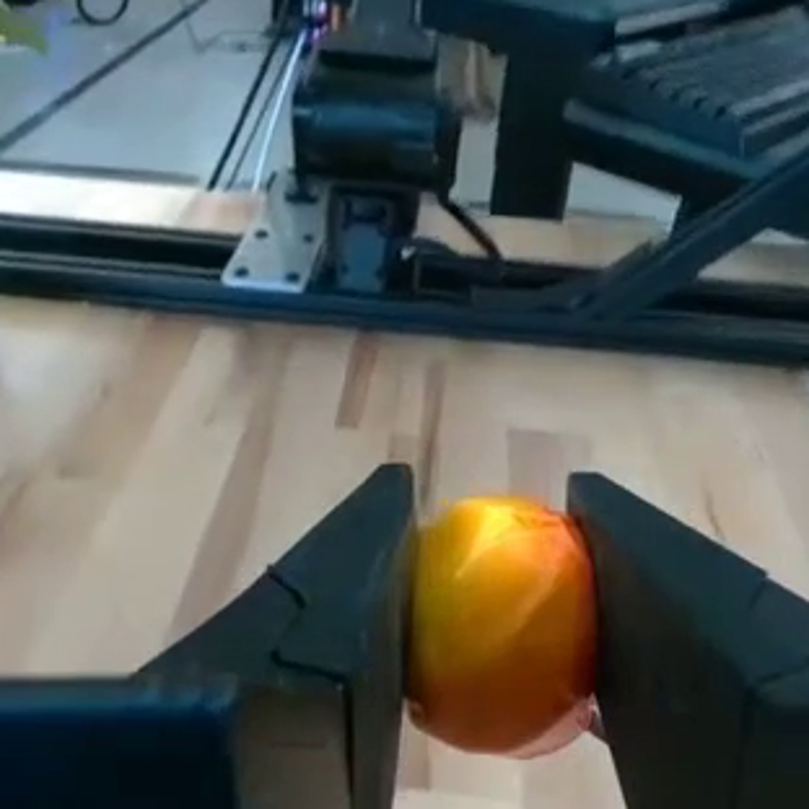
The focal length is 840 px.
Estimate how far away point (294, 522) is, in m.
0.366
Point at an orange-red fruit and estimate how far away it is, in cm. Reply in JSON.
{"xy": [499, 618], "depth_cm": 8.8}
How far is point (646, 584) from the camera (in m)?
0.076
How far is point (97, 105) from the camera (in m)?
3.206
